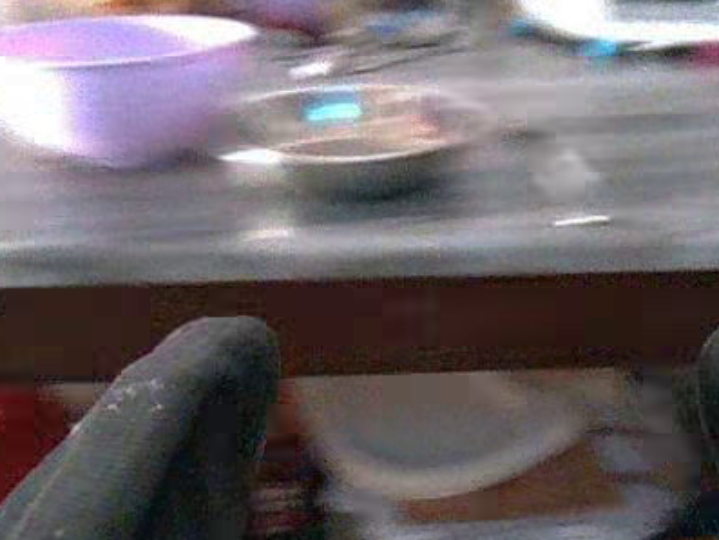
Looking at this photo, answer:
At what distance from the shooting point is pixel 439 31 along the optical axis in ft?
2.45

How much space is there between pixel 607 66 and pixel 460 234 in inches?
15.28

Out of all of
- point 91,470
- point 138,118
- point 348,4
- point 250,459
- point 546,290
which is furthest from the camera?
point 348,4

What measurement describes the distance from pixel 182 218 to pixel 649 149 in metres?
0.27

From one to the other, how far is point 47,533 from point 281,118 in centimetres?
38.8

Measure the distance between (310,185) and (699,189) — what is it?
204 mm

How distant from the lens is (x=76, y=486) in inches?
2.46

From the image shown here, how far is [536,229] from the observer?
1.115ft

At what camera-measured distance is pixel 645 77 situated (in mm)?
606

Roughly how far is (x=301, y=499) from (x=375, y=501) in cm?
25.7

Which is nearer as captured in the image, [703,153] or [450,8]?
[703,153]

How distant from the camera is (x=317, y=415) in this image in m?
0.90

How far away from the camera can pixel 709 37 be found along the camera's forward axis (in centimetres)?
64.7

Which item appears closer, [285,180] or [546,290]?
[546,290]

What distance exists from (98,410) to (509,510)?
79.1 cm

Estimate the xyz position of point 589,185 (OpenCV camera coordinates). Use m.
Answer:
(0.123, -0.045, 0.385)

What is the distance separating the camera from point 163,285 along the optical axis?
1.092 ft

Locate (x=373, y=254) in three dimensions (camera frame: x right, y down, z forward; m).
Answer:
(0.007, -0.006, 0.328)

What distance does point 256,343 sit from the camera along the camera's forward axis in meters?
0.09

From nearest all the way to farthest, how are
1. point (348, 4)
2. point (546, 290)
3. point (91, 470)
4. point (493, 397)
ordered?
point (91, 470) → point (546, 290) → point (348, 4) → point (493, 397)

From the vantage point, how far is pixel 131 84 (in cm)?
36.8

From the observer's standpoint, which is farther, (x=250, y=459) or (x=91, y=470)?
(x=250, y=459)

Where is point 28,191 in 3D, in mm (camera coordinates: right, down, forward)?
(-169, -40, 402)
